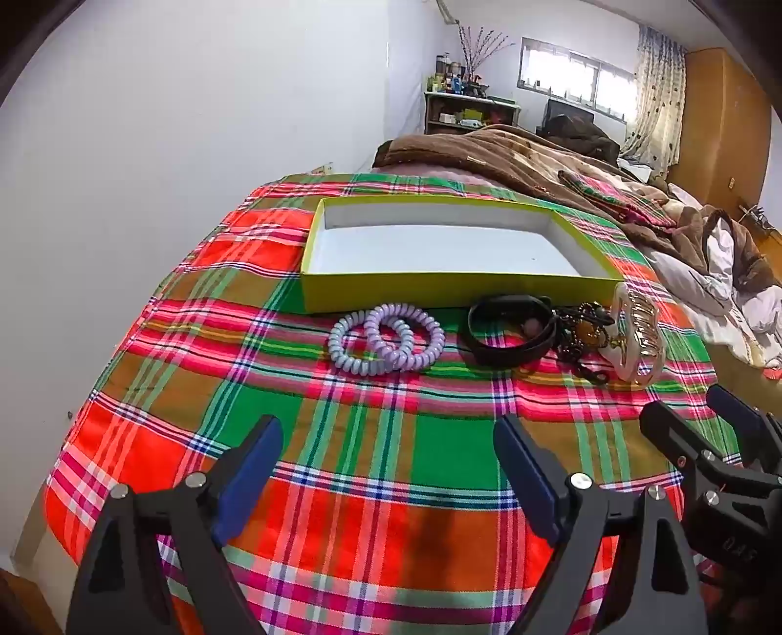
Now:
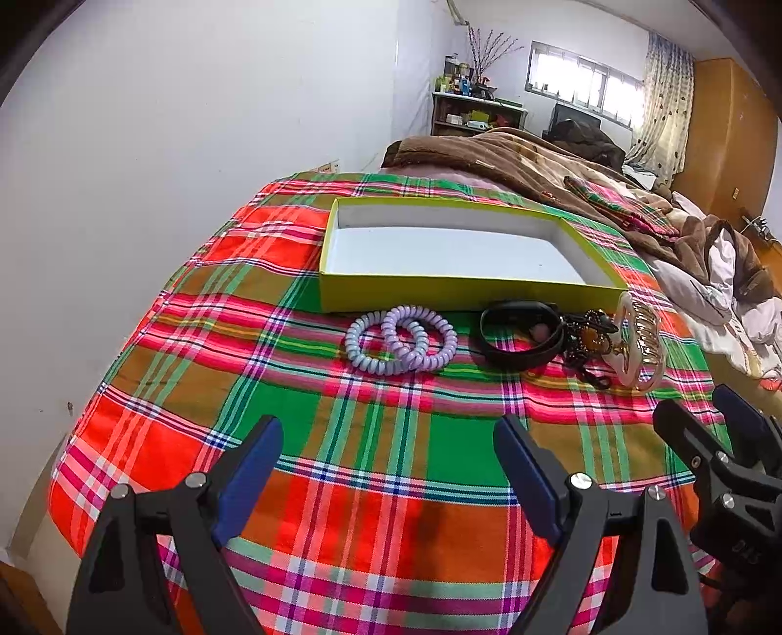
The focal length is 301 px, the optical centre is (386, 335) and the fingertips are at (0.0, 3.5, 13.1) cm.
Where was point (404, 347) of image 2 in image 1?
[387, 346]
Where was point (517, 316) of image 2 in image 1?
[508, 311]
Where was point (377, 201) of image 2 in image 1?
[365, 200]
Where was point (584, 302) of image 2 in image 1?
[578, 295]
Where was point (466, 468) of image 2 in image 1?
[453, 471]
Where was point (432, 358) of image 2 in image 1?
[416, 357]
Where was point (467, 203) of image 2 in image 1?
[458, 199]
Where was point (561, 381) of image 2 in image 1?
[555, 377]
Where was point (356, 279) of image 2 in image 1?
[339, 278]
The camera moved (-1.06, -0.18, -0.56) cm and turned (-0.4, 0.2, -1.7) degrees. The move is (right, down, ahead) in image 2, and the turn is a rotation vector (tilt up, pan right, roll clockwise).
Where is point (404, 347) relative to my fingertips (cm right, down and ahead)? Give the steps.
Same point in image 1: (387, 346)
Lens distortion: small
Without the rotation = (387, 346) rotated by (0.4, -0.2, 1.7) degrees = (386, 344)
Parallax in x = 386 − 404 = -18 px
Pixels from centre = 386 − 386 = 0 px
Depth = (focal length × move right − pixels from centre × move ahead) / parallax = (301 × (-1.06) − 0 × (-0.56)) / (-18) = (-319.06 − 0) / (-18) = -319.06 / (-18) = 17.7 cm
Right of the camera = (x − centre x) × depth / focal length = (404 − 386) × 17.7 / 301 = 1.1 cm
Down from the camera = (y − centre y) × depth / focal length = (347 − 335) × 17.7 / 301 = 0.7 cm
From the fingertips = (right, down, depth) − fingertips = (1.1, 0.7, 17.7) − (0.0, 3.5, 13.1) = (1.1, -2.8, 4.6) cm
If I closed now, would that point be between the fingertips? no
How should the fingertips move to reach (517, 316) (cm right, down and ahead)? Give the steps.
Same point in image 1: (508, 311)
Lens distortion: small
Without the rotation = (508, 311) rotated by (0.4, -0.2, 1.7) degrees = (508, 313)
Parallax in x = 508 − 517 = -9 px, too small to triangulate
Estimated depth ≈ 20.6 cm
Right of the camera ≈ 9.7 cm
Down from the camera ≈ -1.4 cm
From the fingertips = (right, down, depth) − fingertips = (9.7, -1.4, 20.6) − (0.0, 3.5, 13.1) = (9.7, -4.9, 7.5) cm
If I closed now, would that point be between the fingertips? no
